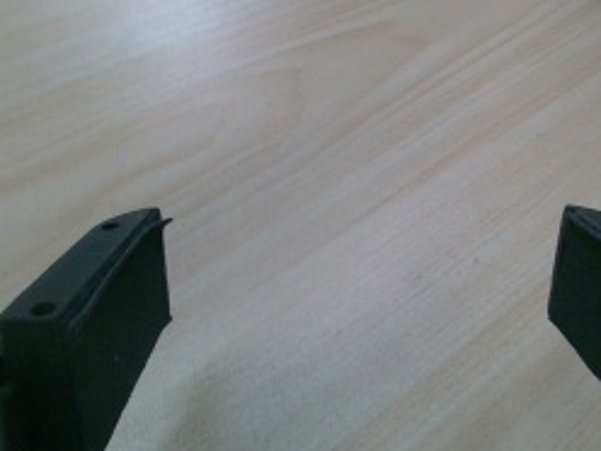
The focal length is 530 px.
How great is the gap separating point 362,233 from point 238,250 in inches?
1.43

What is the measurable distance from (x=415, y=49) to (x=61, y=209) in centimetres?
13.9

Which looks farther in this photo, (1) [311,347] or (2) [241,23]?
(2) [241,23]

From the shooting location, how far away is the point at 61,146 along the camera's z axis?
16.9 cm

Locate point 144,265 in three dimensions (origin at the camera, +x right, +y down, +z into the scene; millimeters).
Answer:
(-25, 6, 85)

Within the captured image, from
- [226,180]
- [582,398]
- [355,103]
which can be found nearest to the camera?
[582,398]

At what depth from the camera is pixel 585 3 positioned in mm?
222

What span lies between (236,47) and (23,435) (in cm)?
16.4

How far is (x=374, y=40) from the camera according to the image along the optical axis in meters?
0.203

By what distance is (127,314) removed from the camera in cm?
7.8

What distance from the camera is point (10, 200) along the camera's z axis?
15.7cm

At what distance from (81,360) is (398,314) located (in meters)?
0.094

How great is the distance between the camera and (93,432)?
6.6 centimetres

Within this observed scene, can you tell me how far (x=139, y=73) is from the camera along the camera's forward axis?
0.188 m

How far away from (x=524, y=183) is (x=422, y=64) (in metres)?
0.061

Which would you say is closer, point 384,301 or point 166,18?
point 384,301

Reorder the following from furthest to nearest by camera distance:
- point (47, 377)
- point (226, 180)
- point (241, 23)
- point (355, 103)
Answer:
point (241, 23) > point (355, 103) > point (226, 180) > point (47, 377)

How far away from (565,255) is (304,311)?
0.069 metres

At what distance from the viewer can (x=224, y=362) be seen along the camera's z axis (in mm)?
134

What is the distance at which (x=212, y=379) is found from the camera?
131 millimetres

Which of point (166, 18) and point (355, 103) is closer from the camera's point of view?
point (355, 103)

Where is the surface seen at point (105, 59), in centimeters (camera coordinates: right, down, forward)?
(-7.2, -6.1, 19.2)

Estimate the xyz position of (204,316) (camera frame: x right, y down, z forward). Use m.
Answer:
(-0.025, 0.024, 0.140)
